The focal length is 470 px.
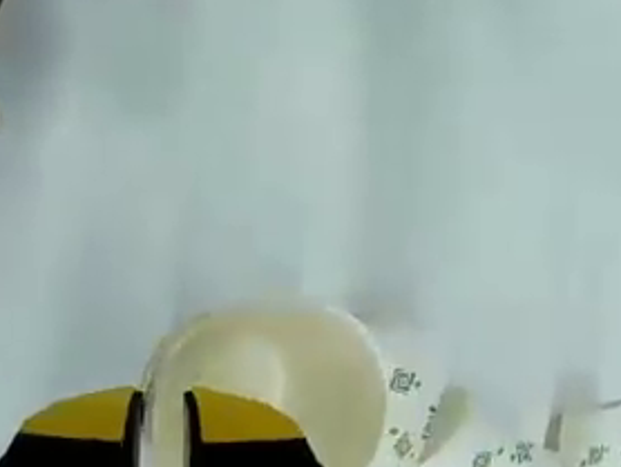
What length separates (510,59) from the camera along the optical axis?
319 mm

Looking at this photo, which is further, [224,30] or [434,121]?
[434,121]

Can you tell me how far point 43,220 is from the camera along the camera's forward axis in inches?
8.17

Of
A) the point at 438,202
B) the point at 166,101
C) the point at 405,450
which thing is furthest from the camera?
the point at 438,202

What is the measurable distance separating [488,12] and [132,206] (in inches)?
11.93

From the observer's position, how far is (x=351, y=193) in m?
0.258

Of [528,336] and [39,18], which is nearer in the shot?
[39,18]

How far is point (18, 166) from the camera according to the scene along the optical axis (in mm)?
208

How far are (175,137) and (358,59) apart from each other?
0.126 meters

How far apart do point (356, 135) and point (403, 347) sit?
0.125 metres

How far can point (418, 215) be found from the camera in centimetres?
26.7

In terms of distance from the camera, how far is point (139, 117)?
0.762ft

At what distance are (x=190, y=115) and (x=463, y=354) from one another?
0.209 meters

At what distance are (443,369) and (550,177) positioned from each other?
182 mm

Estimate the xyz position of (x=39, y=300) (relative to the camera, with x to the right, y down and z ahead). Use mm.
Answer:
(-130, 38, 200)

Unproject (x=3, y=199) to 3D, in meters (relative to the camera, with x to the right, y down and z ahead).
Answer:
(-0.157, -0.013, 0.203)

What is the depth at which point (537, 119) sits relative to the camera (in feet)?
1.027

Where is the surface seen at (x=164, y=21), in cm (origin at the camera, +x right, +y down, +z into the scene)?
(-8.4, -12.7, 24.8)

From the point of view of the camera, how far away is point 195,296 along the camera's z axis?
22.4 cm

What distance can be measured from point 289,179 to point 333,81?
0.229 feet

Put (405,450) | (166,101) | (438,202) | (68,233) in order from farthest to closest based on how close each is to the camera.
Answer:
(438,202), (166,101), (68,233), (405,450)

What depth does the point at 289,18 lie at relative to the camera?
271mm
